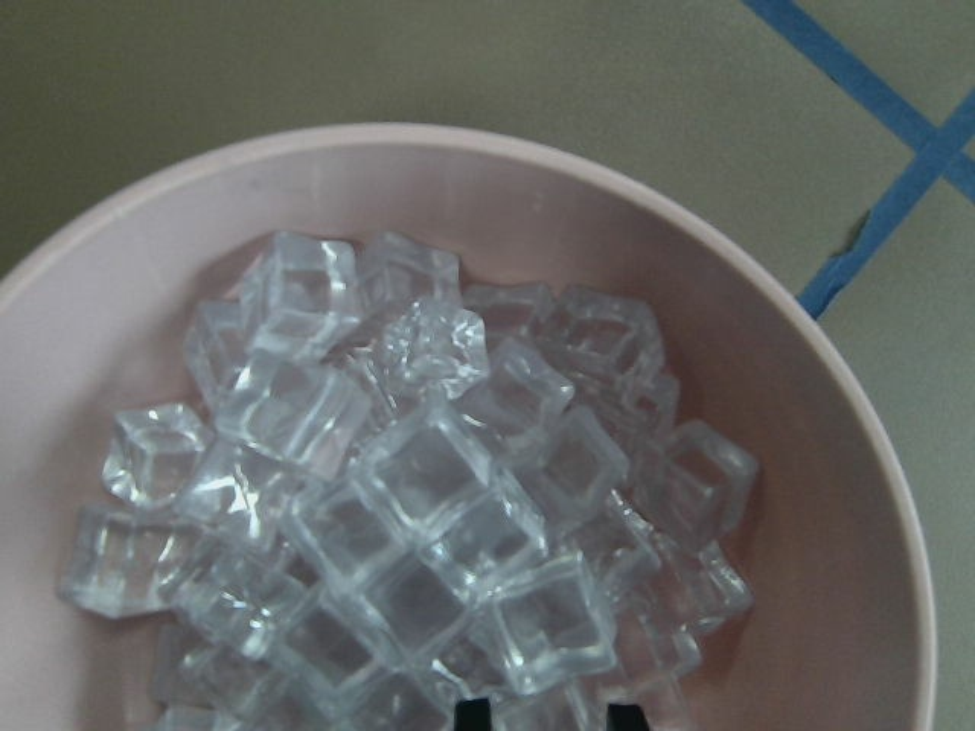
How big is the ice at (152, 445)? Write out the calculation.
Real span ≈ 2.6 cm
Edge pixels: (123, 498), (176, 404)
Span in pixels = √((176 − 123)² + (498 − 404)²) = 108 px
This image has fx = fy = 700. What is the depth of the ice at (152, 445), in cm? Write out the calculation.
Distance = focal length × real span ÷ span in pixels = 700 × 2.6 ÷ 108 = 16.9 cm
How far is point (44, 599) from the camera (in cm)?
17.0
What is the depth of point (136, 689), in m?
0.19
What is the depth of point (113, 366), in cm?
16.5
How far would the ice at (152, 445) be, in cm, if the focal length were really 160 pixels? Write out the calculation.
Distance = focal length × real span ÷ span in pixels = 160 × 2.6 ÷ 108 = 3.9 cm
